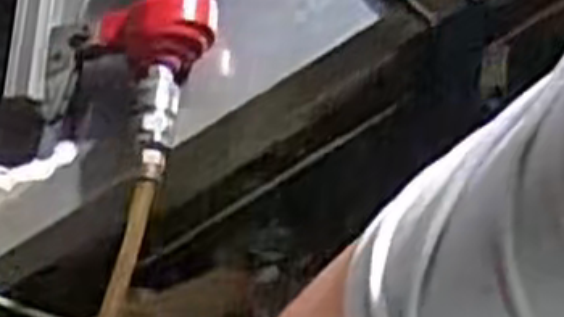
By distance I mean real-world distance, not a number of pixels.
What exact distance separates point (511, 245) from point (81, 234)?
38.7 cm

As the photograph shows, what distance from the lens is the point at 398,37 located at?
703 mm

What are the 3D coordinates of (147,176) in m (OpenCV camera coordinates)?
(-0.071, 0.009, 0.634)

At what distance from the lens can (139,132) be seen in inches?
25.01

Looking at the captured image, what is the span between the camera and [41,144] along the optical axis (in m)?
0.668

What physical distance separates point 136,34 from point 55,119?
6.4 centimetres

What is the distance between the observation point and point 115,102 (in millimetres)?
669

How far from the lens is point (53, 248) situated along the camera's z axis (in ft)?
2.206

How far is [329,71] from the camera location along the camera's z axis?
703 millimetres

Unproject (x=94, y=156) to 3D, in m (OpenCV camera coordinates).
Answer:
(-0.105, -0.001, 0.671)

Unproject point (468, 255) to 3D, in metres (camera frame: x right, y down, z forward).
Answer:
(0.051, 0.026, 0.328)

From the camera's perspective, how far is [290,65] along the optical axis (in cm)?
68.2

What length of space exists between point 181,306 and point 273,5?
18.59 inches

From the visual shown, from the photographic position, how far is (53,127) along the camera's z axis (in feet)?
2.180

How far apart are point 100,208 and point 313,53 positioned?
14.8 cm

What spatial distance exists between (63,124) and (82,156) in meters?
0.021

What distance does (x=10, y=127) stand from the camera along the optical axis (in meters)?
0.680
